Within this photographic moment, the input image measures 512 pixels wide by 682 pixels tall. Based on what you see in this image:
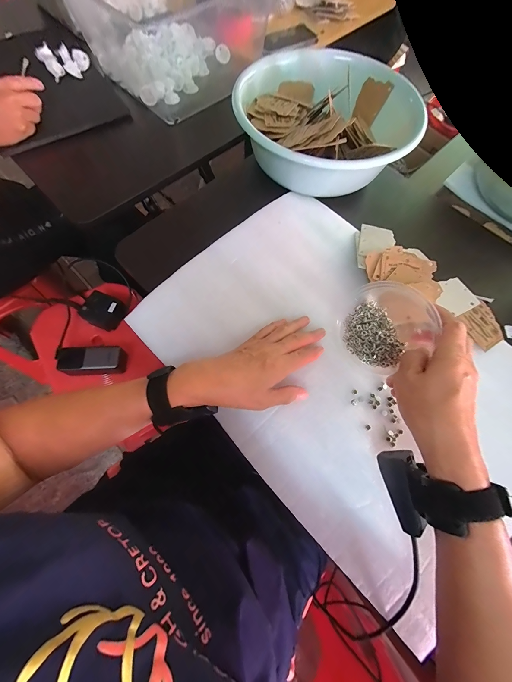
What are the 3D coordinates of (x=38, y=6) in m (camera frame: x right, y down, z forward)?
(-0.561, -0.865, 0.690)

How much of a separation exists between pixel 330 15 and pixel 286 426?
3.737ft

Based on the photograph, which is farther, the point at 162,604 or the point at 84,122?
the point at 84,122

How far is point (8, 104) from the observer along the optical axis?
1.472 feet

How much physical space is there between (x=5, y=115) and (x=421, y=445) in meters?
0.78

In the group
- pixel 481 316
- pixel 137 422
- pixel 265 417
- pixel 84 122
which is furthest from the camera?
pixel 84 122

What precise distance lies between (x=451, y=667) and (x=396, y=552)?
90 mm

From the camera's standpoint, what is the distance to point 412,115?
1.406ft

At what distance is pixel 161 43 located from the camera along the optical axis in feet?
1.95

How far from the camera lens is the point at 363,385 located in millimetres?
349

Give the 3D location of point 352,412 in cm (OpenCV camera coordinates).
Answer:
(12.2, 9.0, 33.5)

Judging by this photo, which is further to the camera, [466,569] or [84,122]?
[84,122]

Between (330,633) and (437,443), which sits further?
(330,633)

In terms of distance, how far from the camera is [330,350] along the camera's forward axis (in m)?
0.37

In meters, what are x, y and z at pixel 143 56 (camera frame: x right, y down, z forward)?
(-0.243, -0.617, 0.579)

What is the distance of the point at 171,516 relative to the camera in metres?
0.30

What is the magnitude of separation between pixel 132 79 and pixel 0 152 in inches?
12.01

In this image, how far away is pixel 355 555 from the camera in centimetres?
29.2

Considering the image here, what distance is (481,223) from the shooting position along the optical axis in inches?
20.72

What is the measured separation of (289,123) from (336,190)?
134mm

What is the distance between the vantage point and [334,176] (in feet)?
1.46

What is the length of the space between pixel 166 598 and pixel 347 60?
776mm

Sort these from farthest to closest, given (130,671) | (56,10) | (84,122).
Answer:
(56,10)
(84,122)
(130,671)
